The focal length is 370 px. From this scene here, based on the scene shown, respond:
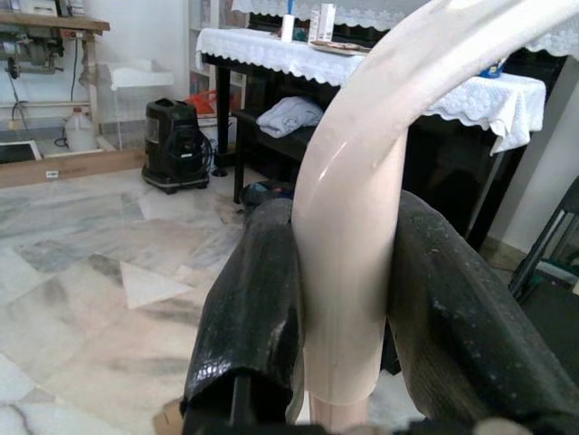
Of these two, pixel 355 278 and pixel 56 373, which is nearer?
pixel 355 278

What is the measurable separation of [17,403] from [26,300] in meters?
0.347

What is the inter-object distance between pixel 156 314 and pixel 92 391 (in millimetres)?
264

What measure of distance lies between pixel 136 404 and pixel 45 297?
1.620ft

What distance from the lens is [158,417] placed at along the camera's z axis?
2.736 feet

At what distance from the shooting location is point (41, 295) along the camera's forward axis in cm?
110.9

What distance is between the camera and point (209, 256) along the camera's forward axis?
1.383 meters

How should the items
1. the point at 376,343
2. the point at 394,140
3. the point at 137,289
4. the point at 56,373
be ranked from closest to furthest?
the point at 394,140, the point at 376,343, the point at 56,373, the point at 137,289

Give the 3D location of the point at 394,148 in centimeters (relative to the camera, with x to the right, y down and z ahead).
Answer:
(1.8, -1.1, 6.3)

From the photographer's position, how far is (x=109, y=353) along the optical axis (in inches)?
37.76

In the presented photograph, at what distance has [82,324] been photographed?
1.029 meters

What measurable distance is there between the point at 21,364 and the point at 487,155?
135.7cm

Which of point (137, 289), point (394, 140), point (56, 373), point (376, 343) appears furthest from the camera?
point (137, 289)

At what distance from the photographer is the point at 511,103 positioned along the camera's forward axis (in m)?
0.909

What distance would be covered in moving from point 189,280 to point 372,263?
1.254 m

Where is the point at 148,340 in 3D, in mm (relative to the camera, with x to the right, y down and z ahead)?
(-400, 363, 1012)

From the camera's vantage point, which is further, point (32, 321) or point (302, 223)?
point (32, 321)

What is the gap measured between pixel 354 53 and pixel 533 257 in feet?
2.683

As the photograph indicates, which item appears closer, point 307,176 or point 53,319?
point 307,176

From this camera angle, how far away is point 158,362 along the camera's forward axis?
955 mm

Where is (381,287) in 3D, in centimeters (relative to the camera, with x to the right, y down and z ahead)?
(1.9, 1.6, 7.6)

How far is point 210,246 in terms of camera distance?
1436 mm

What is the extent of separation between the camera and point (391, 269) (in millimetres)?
76
